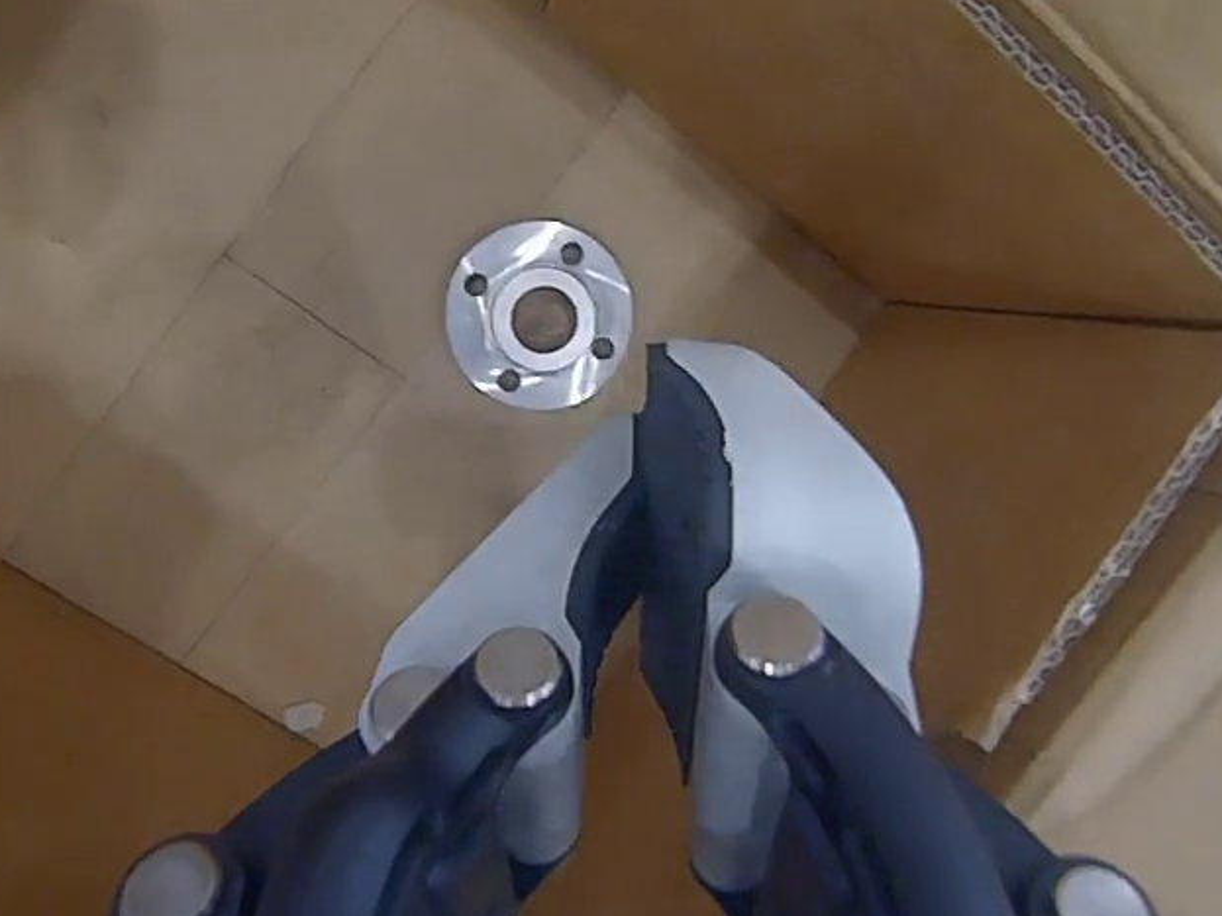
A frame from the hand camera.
- Hey, how wide's the round metal flange at pixel (540, 301)? Give it in inches. A rough figure will do. Answer in a sentence.
- I'd estimate 2 inches.
- Looking at this photo, what's the depth of the round metal flange at pixel (540, 301)? Give it in inches. A rough figure will do. Tell me briefly.
- Somewhere near 11 inches.
